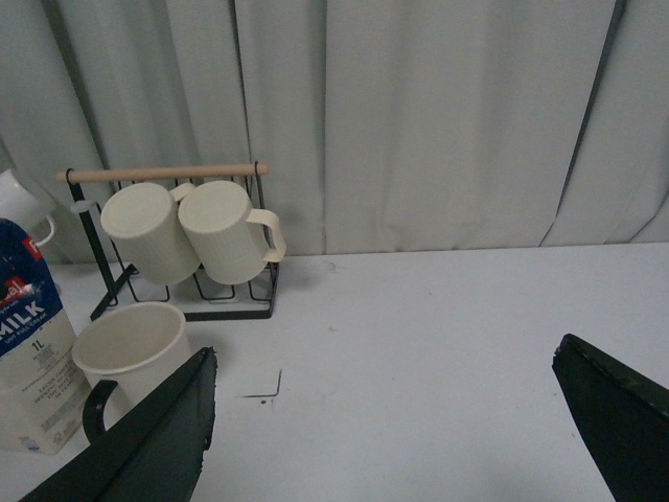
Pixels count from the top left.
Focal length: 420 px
I'd like the distance from the camera to point (81, 310). Give it in centimetres. Reply in plain English.
About 54.7 centimeters from the camera.

How far into the scene is the rack at (167, 174), counting from the camera in centimetres? Reply in plain English.
I'd estimate 48.3 centimeters.

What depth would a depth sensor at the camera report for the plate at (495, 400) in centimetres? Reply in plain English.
This photo doesn't show any plate.

If I'm looking through this camera, how far away is point (577, 104) in centimetres? Reply in plain English.
Estimated at 50.4 centimeters.

